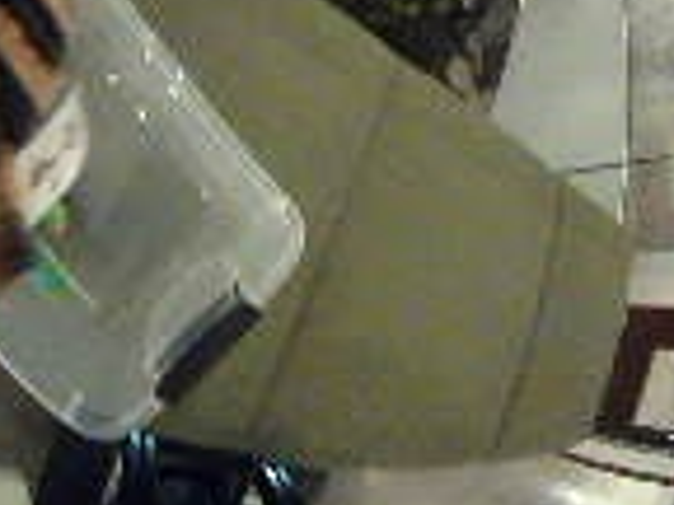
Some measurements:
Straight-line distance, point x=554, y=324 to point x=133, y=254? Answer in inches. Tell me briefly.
Point x=133, y=254 lies at a distance from point x=554, y=324 of about 36 inches.
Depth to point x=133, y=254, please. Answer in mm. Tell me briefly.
Along the camera's viewing axis, point x=133, y=254 is 443 millimetres out.
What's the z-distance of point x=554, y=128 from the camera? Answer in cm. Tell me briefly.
The camera is separated from point x=554, y=128 by 272 centimetres.
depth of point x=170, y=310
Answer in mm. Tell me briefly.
The z-distance from the camera to point x=170, y=310 is 395 millimetres.
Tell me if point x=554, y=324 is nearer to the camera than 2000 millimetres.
yes
